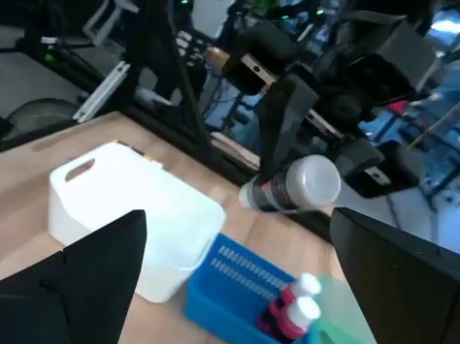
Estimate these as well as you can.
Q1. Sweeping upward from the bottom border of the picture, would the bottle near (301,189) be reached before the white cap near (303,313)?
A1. no

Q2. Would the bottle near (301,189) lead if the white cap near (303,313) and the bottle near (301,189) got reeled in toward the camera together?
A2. yes

